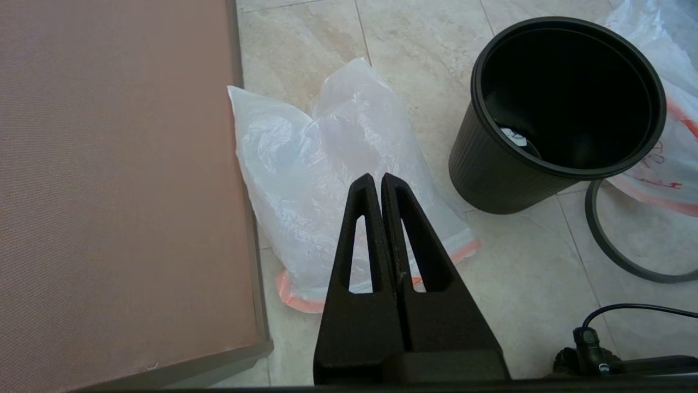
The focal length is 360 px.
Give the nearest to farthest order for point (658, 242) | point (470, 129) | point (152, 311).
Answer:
point (152, 311), point (470, 129), point (658, 242)

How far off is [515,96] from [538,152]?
0.145m

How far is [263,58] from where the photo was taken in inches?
32.36

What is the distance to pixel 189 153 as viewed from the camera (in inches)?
18.13

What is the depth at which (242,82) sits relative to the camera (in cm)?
80.0

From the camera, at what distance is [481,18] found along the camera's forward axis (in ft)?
2.692

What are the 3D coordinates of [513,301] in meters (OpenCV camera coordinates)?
(0.309, 0.187, 0.650)

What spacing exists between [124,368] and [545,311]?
65.5 cm

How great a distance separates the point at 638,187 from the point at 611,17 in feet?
1.205

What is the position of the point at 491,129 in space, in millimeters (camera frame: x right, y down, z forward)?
(188, -92, 459)

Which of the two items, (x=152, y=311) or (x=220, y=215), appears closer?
(x=152, y=311)

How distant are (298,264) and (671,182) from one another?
0.615 m

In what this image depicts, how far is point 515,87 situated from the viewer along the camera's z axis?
0.632 m

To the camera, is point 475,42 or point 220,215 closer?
point 220,215

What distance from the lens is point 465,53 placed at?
79.7cm

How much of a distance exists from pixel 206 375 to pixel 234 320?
0.359 ft

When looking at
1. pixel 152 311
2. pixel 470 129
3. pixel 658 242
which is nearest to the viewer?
pixel 152 311

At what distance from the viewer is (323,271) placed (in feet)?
1.881

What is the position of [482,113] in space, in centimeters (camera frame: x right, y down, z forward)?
(17.9, -11.4, 46.6)

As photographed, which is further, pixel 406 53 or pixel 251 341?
pixel 406 53

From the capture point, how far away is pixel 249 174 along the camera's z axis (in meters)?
0.593

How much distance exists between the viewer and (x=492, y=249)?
2.230 feet

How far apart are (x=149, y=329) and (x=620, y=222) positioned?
80.8cm
